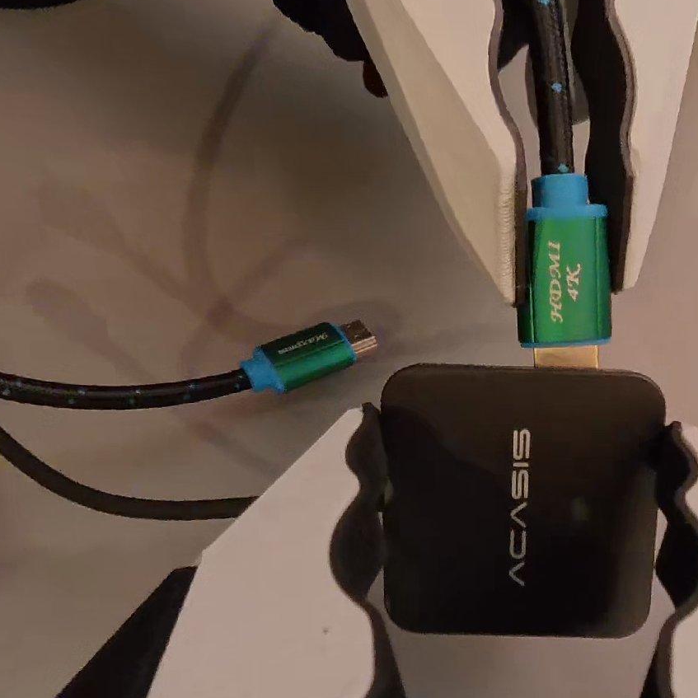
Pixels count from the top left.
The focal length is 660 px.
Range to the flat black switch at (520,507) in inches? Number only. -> 5.3
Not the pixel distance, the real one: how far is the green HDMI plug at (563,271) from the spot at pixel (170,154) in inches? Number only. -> 7.8
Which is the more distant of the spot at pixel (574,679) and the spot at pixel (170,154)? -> spot at pixel (170,154)
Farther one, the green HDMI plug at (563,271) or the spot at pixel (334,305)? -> spot at pixel (334,305)
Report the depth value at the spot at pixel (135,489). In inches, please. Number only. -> 9.4
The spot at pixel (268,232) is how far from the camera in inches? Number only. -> 10.8
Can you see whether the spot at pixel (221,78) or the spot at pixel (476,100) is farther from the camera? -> spot at pixel (221,78)
